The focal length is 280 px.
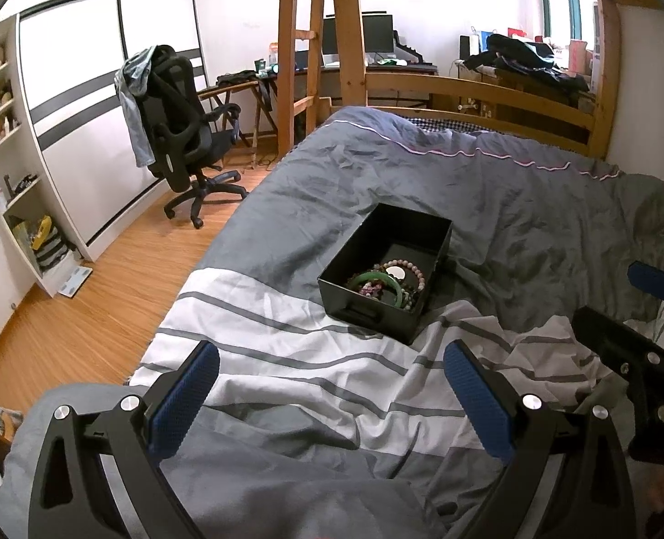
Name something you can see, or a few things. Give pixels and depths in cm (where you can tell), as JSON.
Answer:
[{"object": "black open box", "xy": [420, 238], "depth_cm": 41.8}, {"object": "wooden bed rail", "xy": [475, 93], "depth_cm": 80.1}, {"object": "white shelf", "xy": [12, 170]}, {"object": "green bangle", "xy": [380, 277]}, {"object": "office chair", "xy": [176, 120], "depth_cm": 118.5}]

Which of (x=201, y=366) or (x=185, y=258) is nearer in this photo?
(x=201, y=366)

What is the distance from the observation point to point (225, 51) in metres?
1.906

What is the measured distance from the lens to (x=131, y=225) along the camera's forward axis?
167.6 centimetres

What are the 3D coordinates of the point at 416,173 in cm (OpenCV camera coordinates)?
(18.9, -21.3, 58.3)

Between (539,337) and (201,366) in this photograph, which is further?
(539,337)

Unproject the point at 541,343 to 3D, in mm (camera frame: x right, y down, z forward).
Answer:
(254, 91, 265)

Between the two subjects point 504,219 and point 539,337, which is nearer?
point 539,337

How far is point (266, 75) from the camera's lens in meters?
1.635

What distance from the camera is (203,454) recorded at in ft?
0.545

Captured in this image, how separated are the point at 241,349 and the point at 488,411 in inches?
10.45

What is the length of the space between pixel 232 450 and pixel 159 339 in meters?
0.181

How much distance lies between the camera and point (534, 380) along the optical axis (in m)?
0.239

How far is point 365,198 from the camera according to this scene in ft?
1.683

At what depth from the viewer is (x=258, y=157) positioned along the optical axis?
7.145 feet

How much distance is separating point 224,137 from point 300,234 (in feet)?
4.680

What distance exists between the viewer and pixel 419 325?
12.74 inches

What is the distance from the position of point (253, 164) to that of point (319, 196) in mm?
1796
